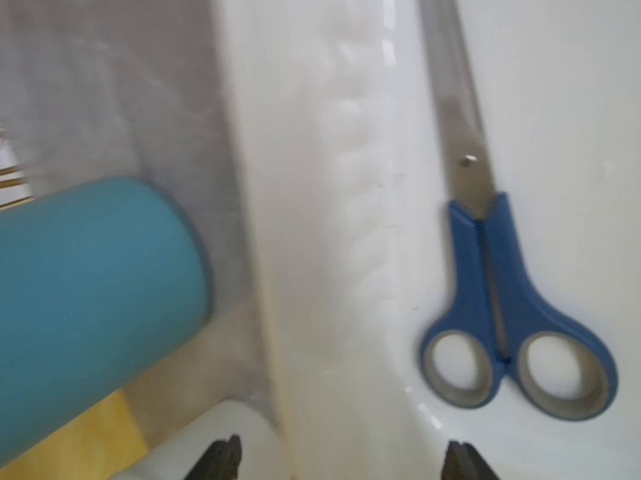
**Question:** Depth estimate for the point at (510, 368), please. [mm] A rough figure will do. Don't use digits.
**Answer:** one hundred fifty-two millimetres

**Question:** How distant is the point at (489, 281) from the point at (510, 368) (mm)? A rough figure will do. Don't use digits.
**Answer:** thirty-four millimetres

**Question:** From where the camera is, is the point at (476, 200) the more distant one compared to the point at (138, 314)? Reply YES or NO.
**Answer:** NO

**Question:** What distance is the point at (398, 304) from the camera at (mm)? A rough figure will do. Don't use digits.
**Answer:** one hundred seventy-two millimetres

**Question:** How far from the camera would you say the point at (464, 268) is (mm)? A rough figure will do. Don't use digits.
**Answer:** one hundred forty-six millimetres

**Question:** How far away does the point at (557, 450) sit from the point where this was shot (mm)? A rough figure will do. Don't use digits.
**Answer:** one hundred fifty-six millimetres

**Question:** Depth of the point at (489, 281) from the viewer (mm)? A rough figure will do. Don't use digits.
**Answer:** one hundred forty-six millimetres

